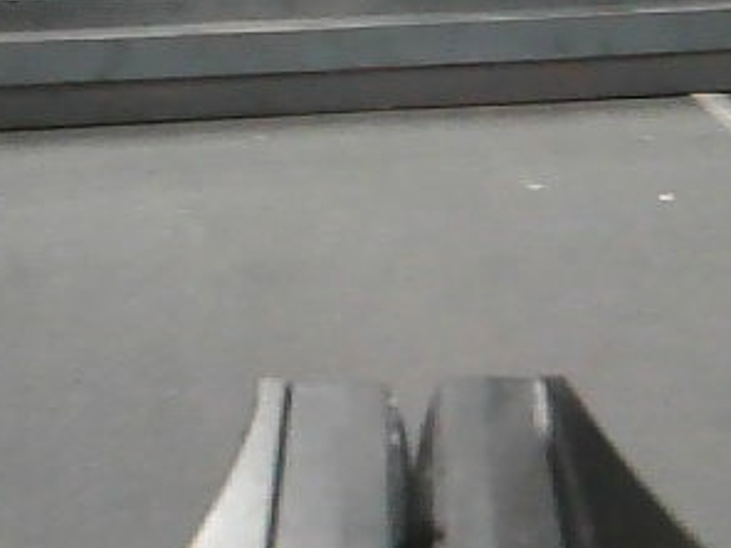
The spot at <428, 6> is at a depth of 117 centimeters.
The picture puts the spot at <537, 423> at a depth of 11 centimeters.
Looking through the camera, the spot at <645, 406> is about 65 centimeters away.
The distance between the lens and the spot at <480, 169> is 92 centimeters.
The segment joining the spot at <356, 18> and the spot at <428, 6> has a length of 7 centimeters.
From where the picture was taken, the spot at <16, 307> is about 76 centimeters away.
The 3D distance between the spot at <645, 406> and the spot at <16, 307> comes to 38 centimeters.
